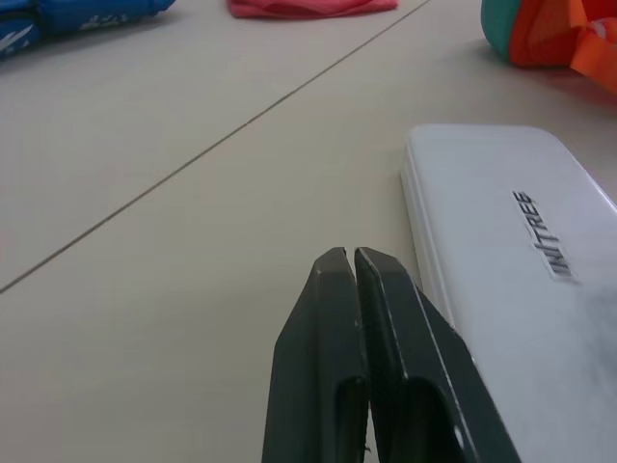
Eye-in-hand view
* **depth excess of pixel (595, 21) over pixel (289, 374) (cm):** 20.8
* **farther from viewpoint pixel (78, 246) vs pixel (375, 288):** pixel (78, 246)
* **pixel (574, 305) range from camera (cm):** 11.9
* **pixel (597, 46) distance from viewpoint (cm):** 26.7
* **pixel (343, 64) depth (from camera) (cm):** 32.5
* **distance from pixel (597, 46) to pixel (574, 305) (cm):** 24.7
